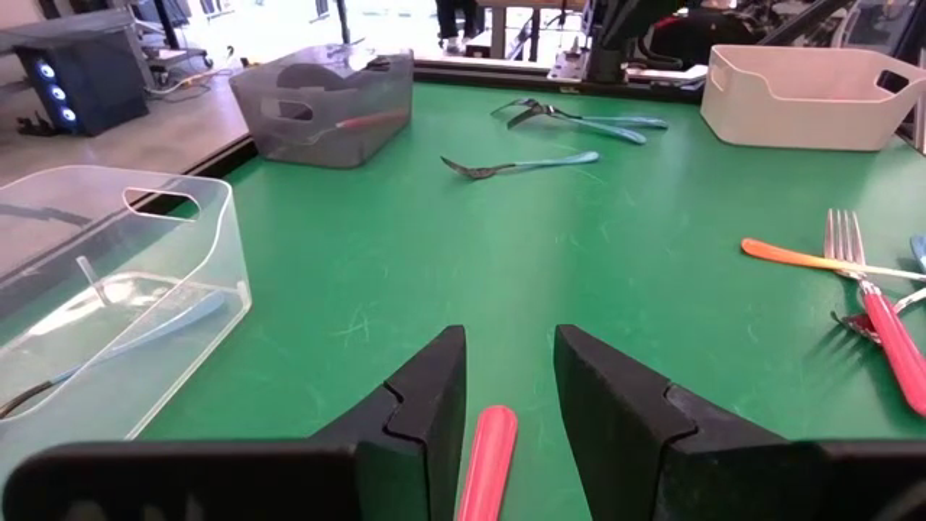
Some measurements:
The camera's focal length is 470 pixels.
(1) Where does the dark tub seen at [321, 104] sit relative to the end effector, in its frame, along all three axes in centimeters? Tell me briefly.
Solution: Head 15.1 centimeters left, 4.7 centimeters up and 37.5 centimeters forward.
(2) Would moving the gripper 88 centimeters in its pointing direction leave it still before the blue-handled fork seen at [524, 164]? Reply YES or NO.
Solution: NO.
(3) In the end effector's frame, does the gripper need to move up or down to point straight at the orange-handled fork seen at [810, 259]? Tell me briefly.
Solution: It's down.
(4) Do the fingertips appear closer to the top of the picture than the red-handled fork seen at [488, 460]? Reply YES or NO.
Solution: YES.
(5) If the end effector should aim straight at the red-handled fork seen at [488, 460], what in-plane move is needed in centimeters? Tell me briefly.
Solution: 0.1 centimeters left and 10.4 centimeters down, roughly.
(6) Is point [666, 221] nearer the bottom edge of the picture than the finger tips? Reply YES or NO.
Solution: NO.
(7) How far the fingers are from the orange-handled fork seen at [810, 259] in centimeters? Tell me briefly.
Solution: It's 34.7 centimeters.
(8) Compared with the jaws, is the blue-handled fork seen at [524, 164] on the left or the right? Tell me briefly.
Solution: Right, judging by the image.
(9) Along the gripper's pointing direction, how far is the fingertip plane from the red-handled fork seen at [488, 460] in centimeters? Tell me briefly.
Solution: About 7.7 centimeters.
